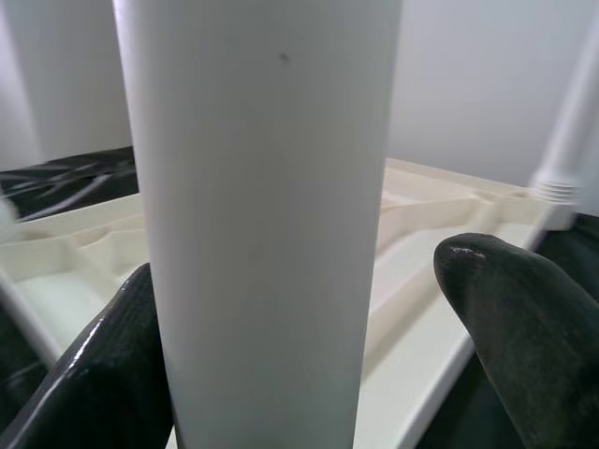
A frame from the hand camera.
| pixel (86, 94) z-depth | 0.827 metres |
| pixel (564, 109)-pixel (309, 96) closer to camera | pixel (309, 96) |
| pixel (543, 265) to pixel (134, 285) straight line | 0.075 metres |
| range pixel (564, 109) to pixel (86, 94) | 0.874 metres |
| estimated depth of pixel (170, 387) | 0.065 metres |
